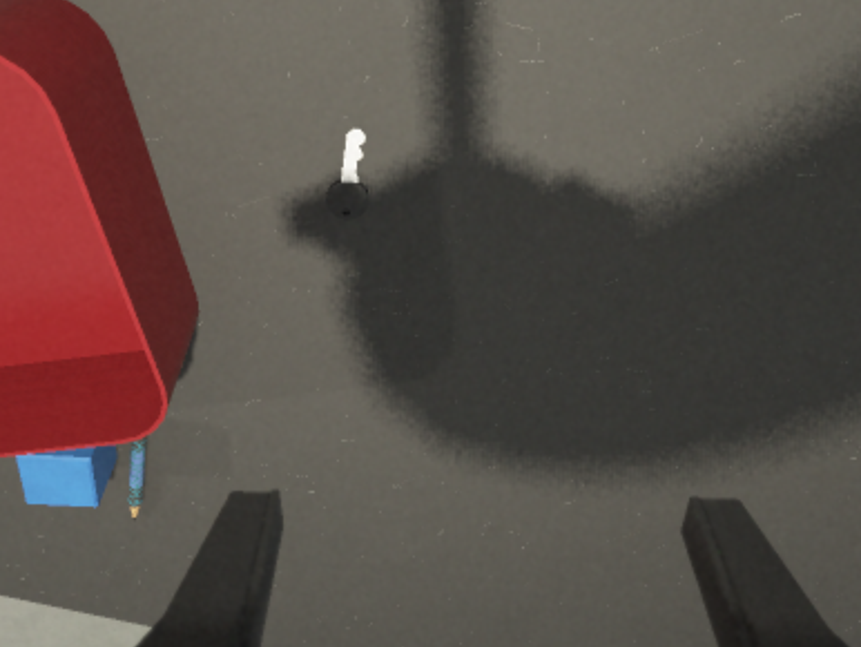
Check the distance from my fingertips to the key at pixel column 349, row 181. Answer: about 269mm
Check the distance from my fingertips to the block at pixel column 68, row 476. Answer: about 378mm
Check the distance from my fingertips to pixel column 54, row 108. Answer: about 235mm
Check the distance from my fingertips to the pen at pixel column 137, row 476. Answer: about 410mm
